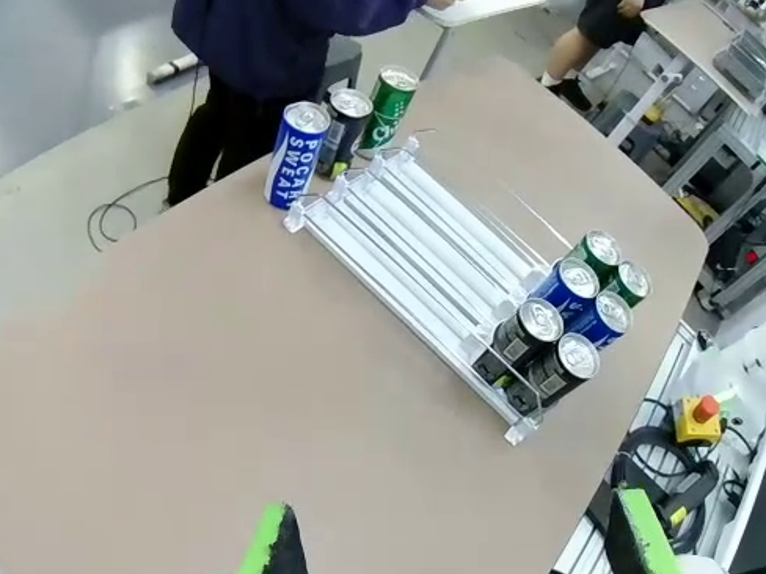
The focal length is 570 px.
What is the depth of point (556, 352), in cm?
56.6
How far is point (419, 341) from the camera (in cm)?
65.7
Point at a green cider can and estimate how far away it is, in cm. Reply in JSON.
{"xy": [397, 83], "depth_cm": 66.1}
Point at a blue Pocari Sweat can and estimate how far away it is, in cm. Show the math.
Position in the image: (572, 287)
Endpoints: (555, 306), (589, 267)
Size in the image = sqrt((589 - 555)^2 + (306 - 267)^2) = 52 px
Real size: about 5.8 cm
Depth = focal length * real size / size in the image = 570 * 5.8 / 52 = 63.6 cm
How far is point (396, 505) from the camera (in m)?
0.556
